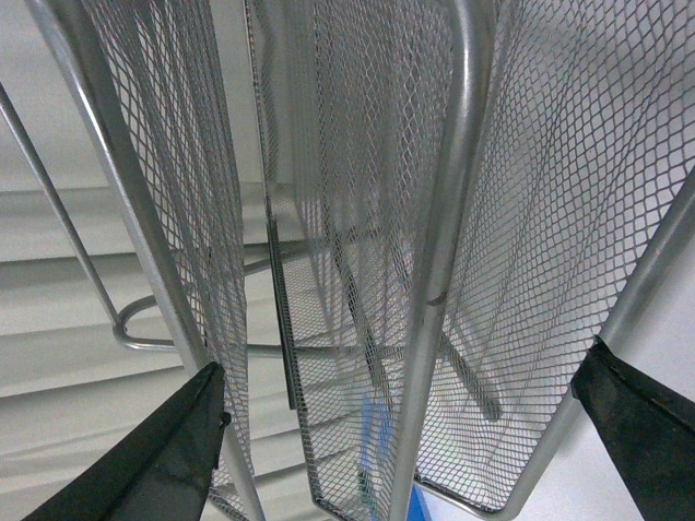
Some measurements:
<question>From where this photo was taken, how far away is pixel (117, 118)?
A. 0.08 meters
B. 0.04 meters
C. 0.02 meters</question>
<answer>A. 0.08 meters</answer>
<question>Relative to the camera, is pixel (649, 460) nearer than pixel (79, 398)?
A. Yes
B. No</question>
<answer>A. Yes</answer>
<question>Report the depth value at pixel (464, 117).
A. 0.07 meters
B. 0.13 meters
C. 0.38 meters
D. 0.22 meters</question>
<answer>A. 0.07 meters</answer>
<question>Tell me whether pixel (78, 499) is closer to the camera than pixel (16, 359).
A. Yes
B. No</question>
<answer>A. Yes</answer>
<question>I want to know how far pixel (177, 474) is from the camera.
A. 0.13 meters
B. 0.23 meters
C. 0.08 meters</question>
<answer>C. 0.08 meters</answer>
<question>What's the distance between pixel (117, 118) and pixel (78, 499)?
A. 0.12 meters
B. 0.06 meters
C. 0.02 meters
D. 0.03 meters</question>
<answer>B. 0.06 meters</answer>
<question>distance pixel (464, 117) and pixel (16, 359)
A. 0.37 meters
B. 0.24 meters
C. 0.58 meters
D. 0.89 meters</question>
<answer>C. 0.58 meters</answer>
